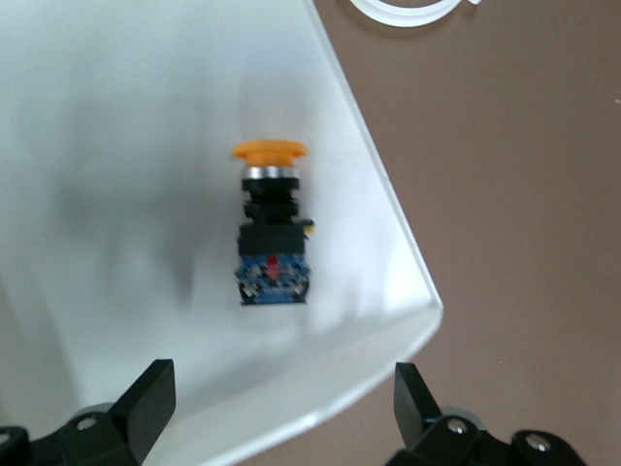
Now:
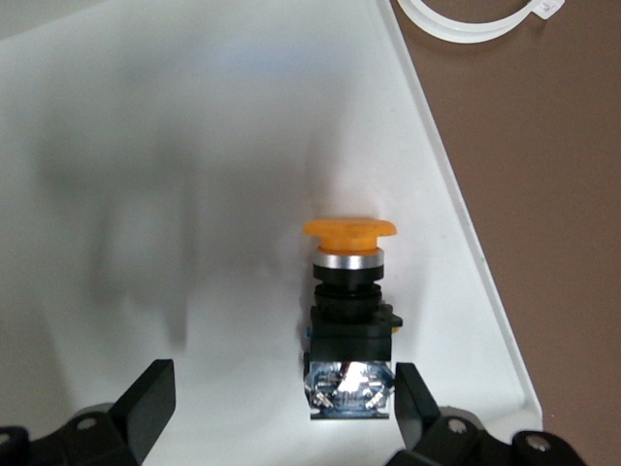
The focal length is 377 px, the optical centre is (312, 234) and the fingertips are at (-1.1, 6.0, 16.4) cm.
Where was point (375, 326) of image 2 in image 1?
[290, 225]
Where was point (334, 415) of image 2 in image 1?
[261, 301]
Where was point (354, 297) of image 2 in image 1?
[272, 201]
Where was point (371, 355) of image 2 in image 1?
[288, 249]
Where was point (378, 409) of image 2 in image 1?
[297, 294]
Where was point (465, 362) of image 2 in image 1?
[379, 269]
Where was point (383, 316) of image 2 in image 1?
[299, 220]
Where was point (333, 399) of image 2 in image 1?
[259, 289]
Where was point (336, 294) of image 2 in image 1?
[258, 200]
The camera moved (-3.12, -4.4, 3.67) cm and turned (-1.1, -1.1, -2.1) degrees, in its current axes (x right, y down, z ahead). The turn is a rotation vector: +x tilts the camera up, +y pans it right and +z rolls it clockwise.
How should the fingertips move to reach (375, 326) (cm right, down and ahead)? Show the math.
In image 1: (290, 225)
Lens distortion: small
With the camera's turn undone = (290, 225) rotated by (1.1, 1.1, 2.1) degrees = (298, 217)
Disparity in y = 217 - 326 = -109 px
Pixels from centre = 217 - 234 = -17 px
Depth = (focal length · move down - pixels from centre · move ahead) / disparity = (377 · (-4.4) - (-17) · 3.67) / (-109) = (-1658.8 - (-62.39)) / (-109) = -1596.41 / (-109) = 14.6 cm
Right of the camera = (x - centre x) · depth / focal length = (375 - 312) · 14.6 / 377 = 2.4 cm
Down from the camera = (y - centre y) · depth / focal length = (326 - 234) · 14.6 / 377 = 3.6 cm
From the fingertips = (right, down, depth) - fingertips = (2.4, 3.6, 14.6) - (-1.1, 6.0, 16.4) = (3.5, -2.4, -1.8) cm
Would closing now pinch that exact spot? no
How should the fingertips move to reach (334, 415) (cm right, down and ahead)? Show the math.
In image 1: (261, 301)
Lens distortion: small
With the camera's turn undone = (261, 301) rotated by (1.1, 1.1, 2.1) degrees = (266, 292)
Disparity in y = 292 - 415 = -123 px
Pixels from centre = 292 - 234 = 58 px
Depth = (focal length · move down - pixels from centre · move ahead) / disparity = (377 · (-4.4) - 58 · 3.67) / (-123) = (-1658.8 - 212.86) / (-123) = -1871.66 / (-123) = 15.2 cm
Right of the camera = (x - centre x) · depth / focal length = (334 - 312) · 15.2 / 377 = 0.9 cm
Down from the camera = (y - centre y) · depth / focal length = (415 - 234) · 15.2 / 377 = 7.3 cm
From the fingertips = (right, down, depth) - fingertips = (0.9, 7.3, 15.2) - (-1.1, 6.0, 16.4) = (2.0, 1.3, -1.2) cm
Would closing now pinch that exact spot? maybe
